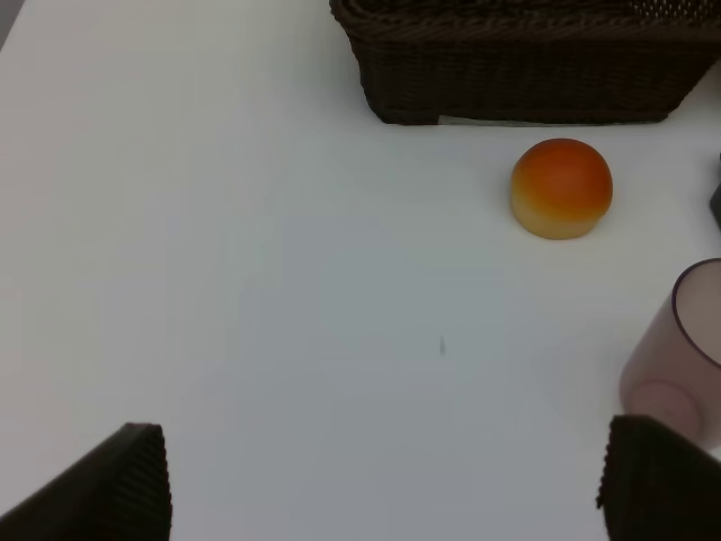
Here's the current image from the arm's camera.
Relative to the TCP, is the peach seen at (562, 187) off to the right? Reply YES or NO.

YES

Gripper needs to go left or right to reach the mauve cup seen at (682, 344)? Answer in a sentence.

Pretty sure it's right.

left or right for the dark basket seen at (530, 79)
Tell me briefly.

right

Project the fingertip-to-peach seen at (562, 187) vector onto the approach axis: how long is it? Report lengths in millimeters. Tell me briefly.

324 mm forward.

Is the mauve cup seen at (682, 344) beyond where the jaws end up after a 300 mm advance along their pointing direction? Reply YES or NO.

NO

